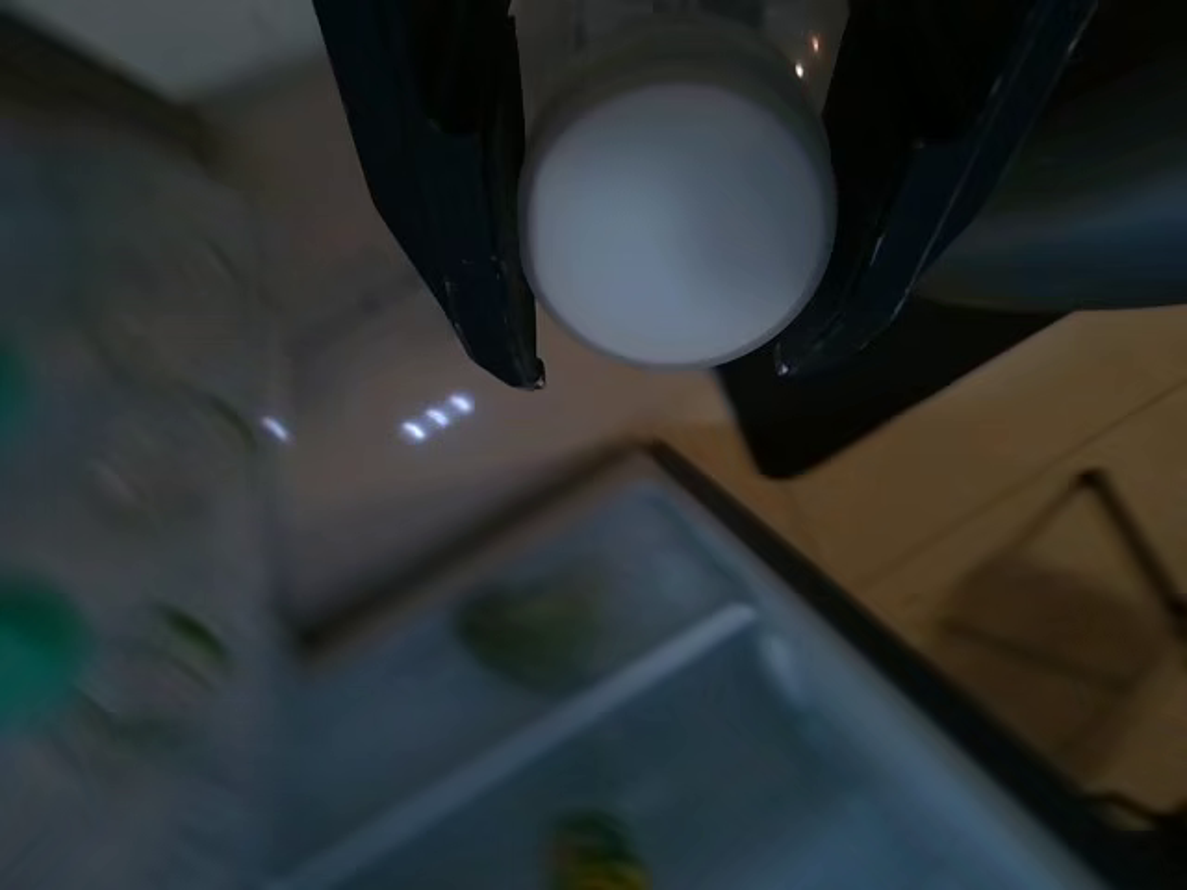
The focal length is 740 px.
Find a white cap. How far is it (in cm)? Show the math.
Pixel: (677, 221)
Edges: (522, 221), (833, 221)
Span in pixels = 833 - 522 = 311 px
Physical span ~ 3.2 cm
Depth = focal length * physical span / span in pixels = 740 * 3.2 / 311 = 7.6 cm
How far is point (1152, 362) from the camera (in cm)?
90.3
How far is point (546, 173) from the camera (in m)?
0.074
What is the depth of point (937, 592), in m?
0.901
